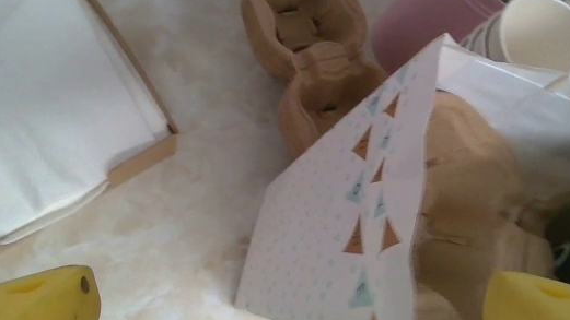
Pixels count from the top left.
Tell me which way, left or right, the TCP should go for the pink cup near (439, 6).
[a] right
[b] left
[a] right
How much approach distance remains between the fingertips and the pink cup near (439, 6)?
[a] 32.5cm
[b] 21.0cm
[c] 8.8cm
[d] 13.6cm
[a] 32.5cm
